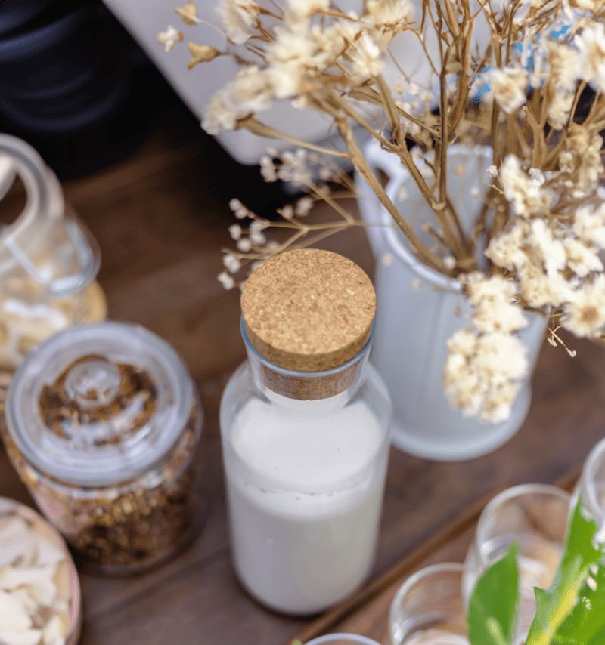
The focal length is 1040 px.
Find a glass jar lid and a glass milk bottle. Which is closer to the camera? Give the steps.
Glass jar lid: pixel (98, 404), depth ≈ 53.3 cm
Glass milk bottle: pixel (305, 433), depth ≈ 46.8 cm
Compare the depths: 46.8 < 53.3
Answer: glass milk bottle
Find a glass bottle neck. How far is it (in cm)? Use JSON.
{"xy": [307, 382], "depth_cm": 42.1}
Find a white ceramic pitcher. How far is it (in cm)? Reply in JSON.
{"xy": [428, 313], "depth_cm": 52.5}
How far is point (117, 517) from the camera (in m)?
0.55
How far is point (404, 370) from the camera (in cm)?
57.6
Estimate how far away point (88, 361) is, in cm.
54.7
